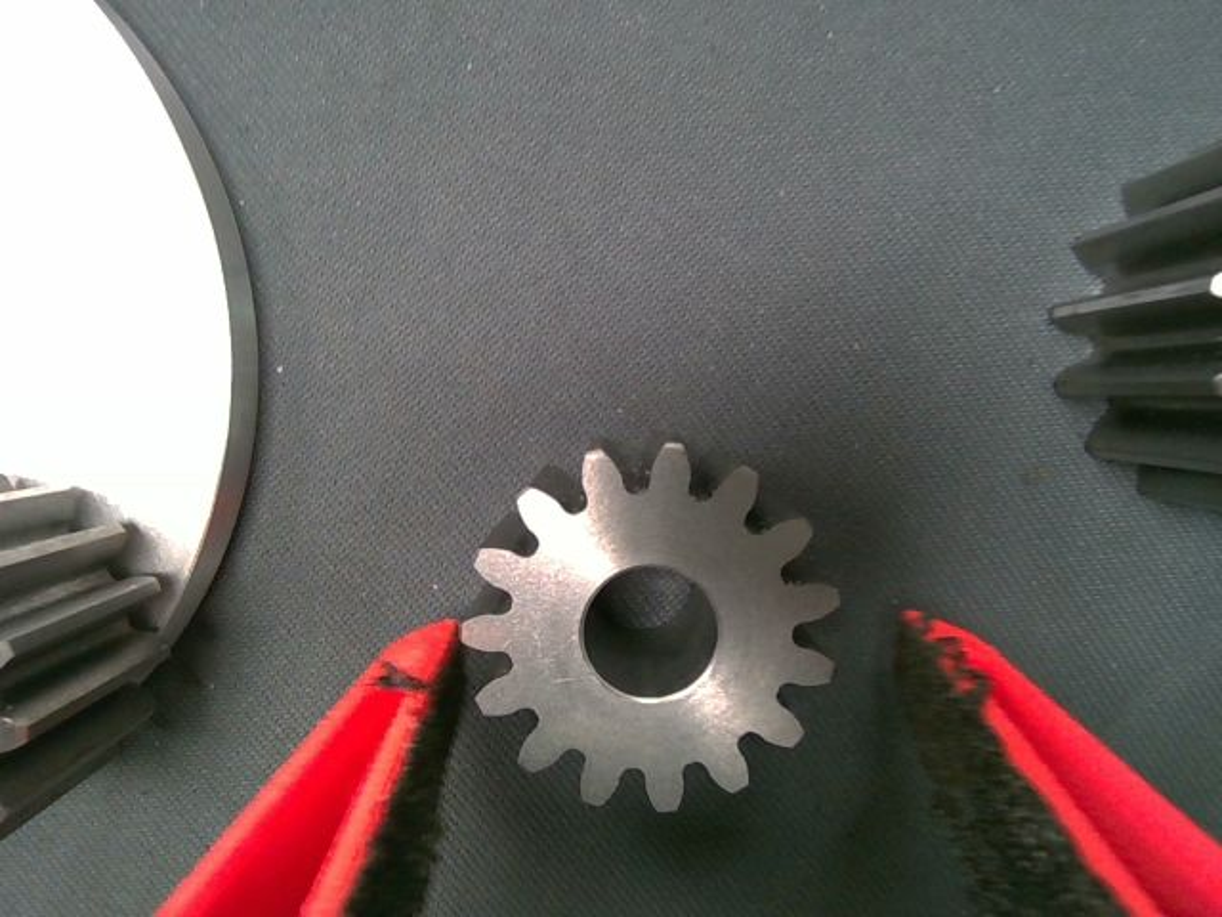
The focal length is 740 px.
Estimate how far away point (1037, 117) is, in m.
0.097
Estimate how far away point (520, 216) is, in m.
0.098
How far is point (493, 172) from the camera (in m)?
0.098
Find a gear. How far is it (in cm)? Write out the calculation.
Pixel: (655, 526)
Opposite edges: (634, 767), (670, 445)
Size in pixels = sqrt((670 - 634)^2 + (767 - 445)^2) = 324 px
True size: about 3.5 cm
Depth = focal length * true size / size in pixels = 740 * 3.5 / 324 = 8.0 cm
